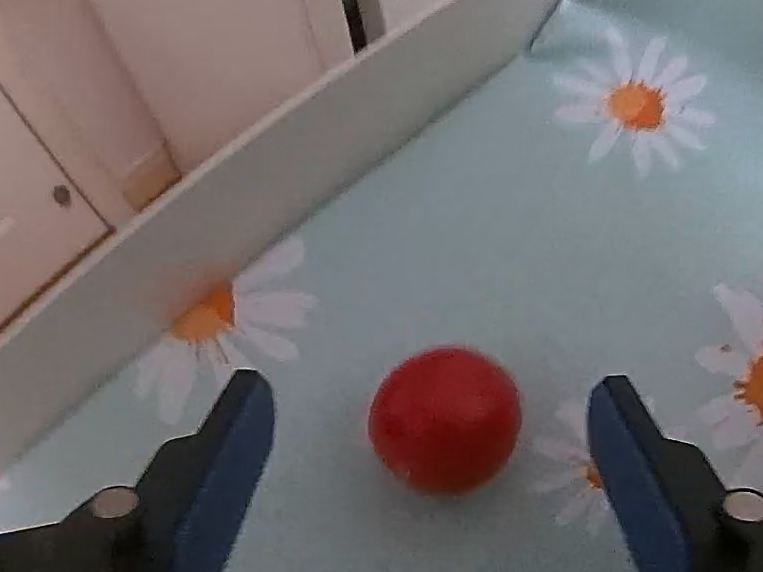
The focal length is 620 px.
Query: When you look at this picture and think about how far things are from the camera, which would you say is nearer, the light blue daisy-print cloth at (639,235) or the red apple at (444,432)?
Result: the red apple
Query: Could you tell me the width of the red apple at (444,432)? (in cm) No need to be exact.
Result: 3 centimeters
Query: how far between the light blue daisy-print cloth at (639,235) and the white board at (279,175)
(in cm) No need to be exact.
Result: 10 centimeters
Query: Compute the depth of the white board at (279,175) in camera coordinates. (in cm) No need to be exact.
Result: 16 centimeters
